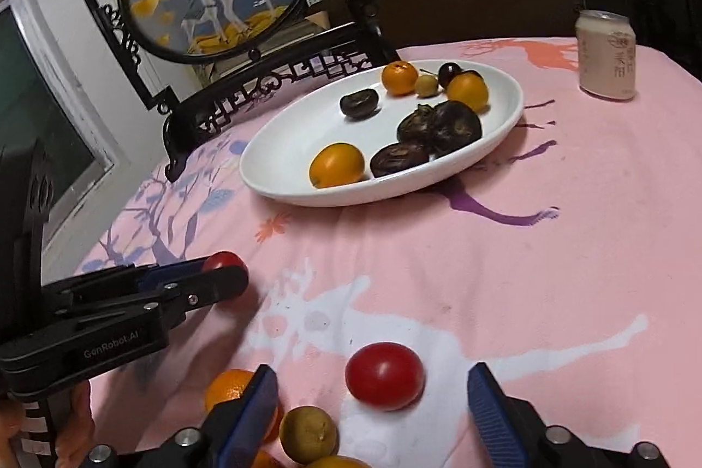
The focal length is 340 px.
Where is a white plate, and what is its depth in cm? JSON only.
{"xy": [274, 164], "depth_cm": 29.2}
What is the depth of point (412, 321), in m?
0.161
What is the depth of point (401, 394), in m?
0.126
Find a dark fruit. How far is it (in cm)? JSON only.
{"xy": [399, 157], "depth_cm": 20.5}
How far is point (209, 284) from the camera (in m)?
0.159
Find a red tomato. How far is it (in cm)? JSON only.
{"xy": [384, 375], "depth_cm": 12.6}
